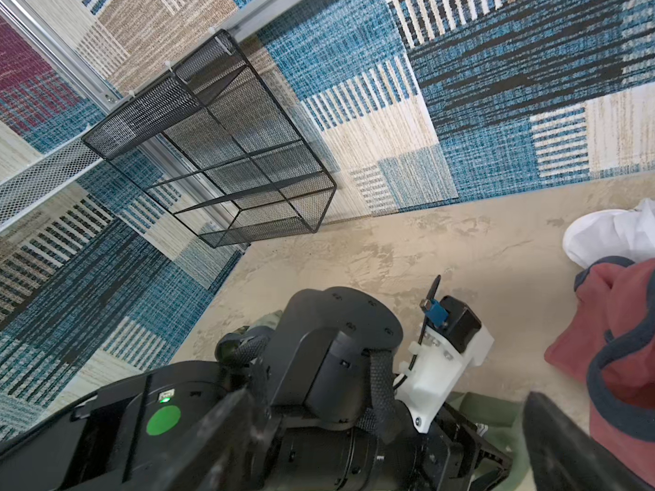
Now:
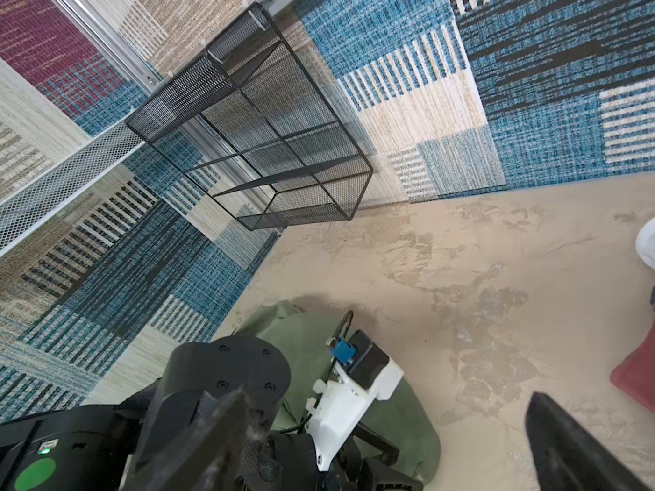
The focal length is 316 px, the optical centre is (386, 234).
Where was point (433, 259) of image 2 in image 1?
[394, 266]
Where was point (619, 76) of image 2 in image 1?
[543, 104]
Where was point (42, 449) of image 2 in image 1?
moved
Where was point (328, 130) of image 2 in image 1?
[292, 148]
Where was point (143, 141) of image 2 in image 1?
[100, 158]
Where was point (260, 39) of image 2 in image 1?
[226, 63]
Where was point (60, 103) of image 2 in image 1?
[7, 120]
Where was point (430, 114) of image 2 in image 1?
[388, 134]
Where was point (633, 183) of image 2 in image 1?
[561, 193]
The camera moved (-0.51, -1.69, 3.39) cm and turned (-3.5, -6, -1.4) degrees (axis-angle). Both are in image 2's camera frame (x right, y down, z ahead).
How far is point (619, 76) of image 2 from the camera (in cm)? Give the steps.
In image 1: (543, 104)
Lens distortion: small, but non-square pixels can throw off triangulation
Depth by eye ≈ 37.6 cm
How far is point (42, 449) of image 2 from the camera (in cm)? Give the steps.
In image 1: it moved, so can't triangulate
Depth by eye ≈ 17.8 cm
